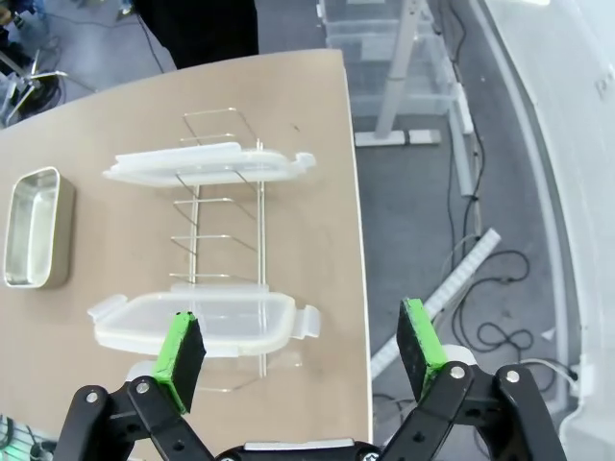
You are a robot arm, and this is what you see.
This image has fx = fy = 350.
distance camera to the surface at [507, 327]: 127.2 centimetres
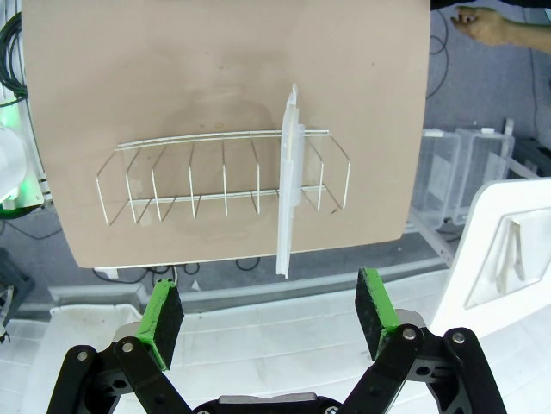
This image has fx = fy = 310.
distance camera to the surface at [111, 26]: 32.3 centimetres
